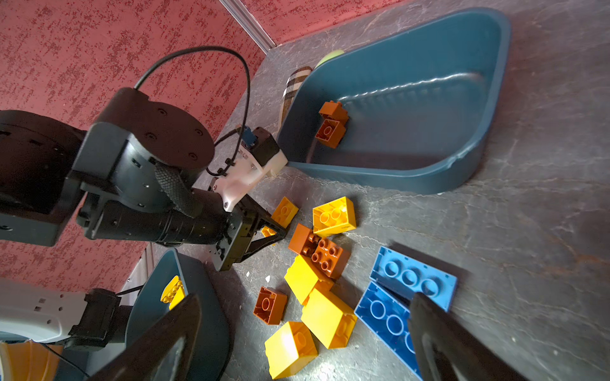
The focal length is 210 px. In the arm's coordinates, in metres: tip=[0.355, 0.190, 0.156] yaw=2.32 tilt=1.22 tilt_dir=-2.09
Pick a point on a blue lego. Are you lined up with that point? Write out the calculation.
Blue lego: at (407, 277)
Going straight down, the gripper lands at: (394, 327)
Gap right in the picture ≈ 0.018 m
Gap up in the picture ≈ 0.035 m
Picture right, in the arm's axes = (cos(yaw), sin(yaw)) = (cos(2.32), sin(2.32)) = (-0.681, 0.732)
Picture up, in the arm's axes = (-sin(yaw), cos(yaw)) = (-0.732, -0.681)
Move = gap right × picture right + gap up × picture up = 0.018 × (-0.681, 0.732) + 0.035 × (-0.732, -0.681) = (-0.038, -0.011) m
Goal = tip + move = (0.355, 0.190) + (-0.038, -0.011) = (0.317, 0.179) m
Distance to move = √((-0.038)² + (-0.011)²) = 0.040 m
Lined up (within 0.02 m)? 0.040 ≥ 0.02, so no
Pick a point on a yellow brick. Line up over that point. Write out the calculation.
Yellow brick: at (329, 318)
Going straight down, the gripper lands at: (394, 327)
Gap right in the picture ≈ -0.054 m
Gap up in the picture ≈ 0.009 m
Picture right, in the arm's axes = (cos(yaw), sin(yaw)) = (cos(2.32), sin(2.32)) = (-0.681, 0.732)
Picture up, in the arm's axes = (-sin(yaw), cos(yaw)) = (-0.732, -0.681)
Move = gap right × picture right + gap up × picture up = -0.054 × (-0.681, 0.732) + 0.009 × (-0.732, -0.681) = (0.030, -0.046) m
Goal = tip + move = (0.355, 0.190) + (0.030, -0.046) = (0.385, 0.144) m
Distance to move = √(0.030² + (-0.046)²) = 0.055 m
Lined up to begin with (within 0.02 m)? 0.055 ≥ 0.02, so no
